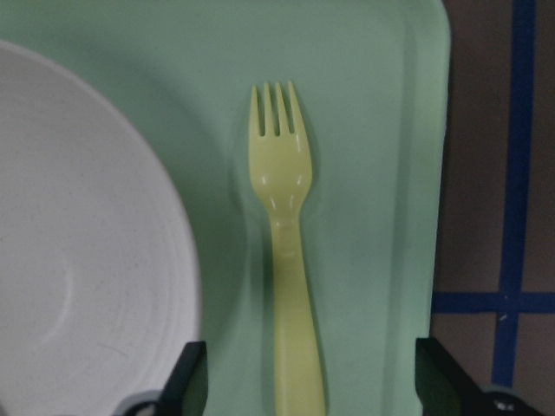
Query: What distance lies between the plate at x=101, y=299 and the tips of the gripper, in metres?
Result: About 0.094 m straight-line.
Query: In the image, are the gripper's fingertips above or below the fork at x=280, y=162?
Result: In the image, the gripper's fingertips are below the fork at x=280, y=162.
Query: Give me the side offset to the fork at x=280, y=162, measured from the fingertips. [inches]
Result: Roughly 0.5 in left.
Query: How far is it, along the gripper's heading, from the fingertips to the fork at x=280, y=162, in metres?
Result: 0.019 m or so.
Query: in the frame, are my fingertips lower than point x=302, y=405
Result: No.
